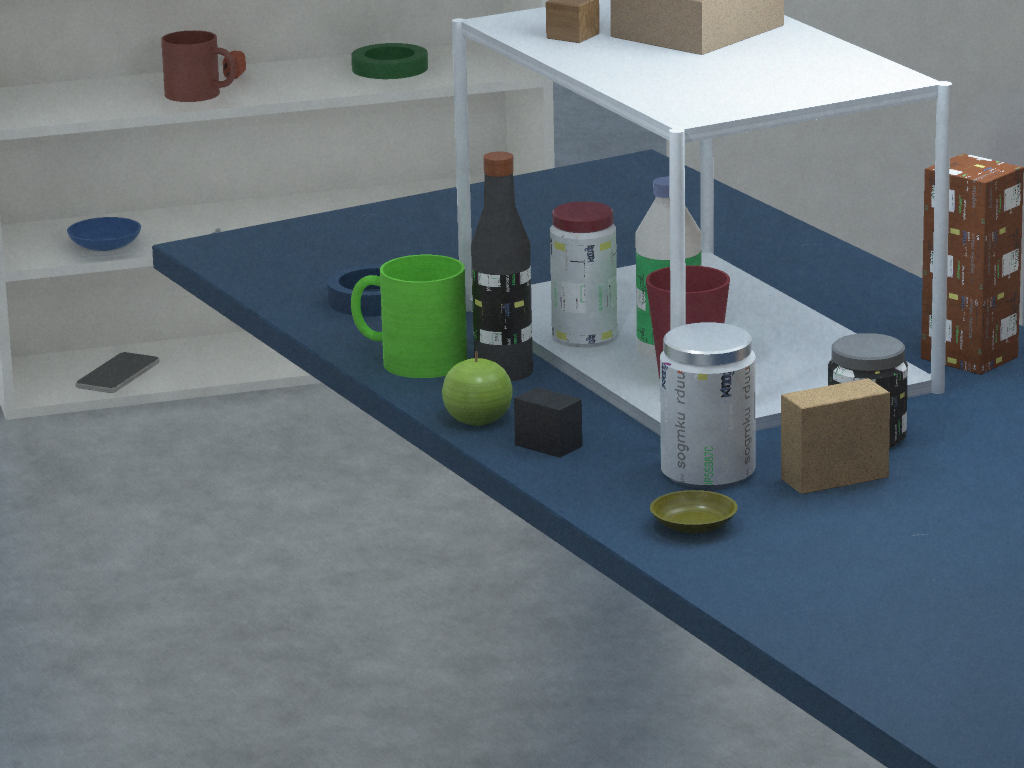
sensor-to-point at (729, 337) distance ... 10.9 ft
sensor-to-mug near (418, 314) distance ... 11.8 ft
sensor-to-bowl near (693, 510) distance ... 10.7 ft
